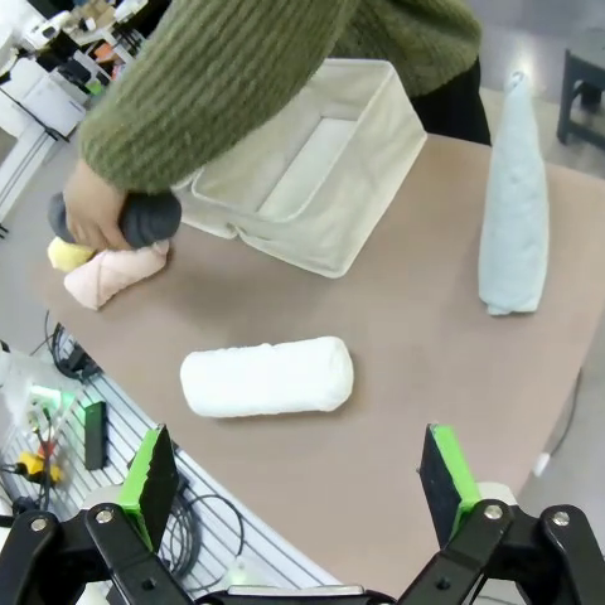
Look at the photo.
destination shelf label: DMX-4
Confirm or deny: the white roll at 265,376 is wider than 5 centimetres.
=> Yes
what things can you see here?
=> rolled cloths, a fabric bin, a table, cables, a person's arm
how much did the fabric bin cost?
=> can't tell from the photo
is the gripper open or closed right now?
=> the gripper is open, with its jaws spread wide apart.
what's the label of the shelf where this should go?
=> it should go to the shelf labelled DMX-4.
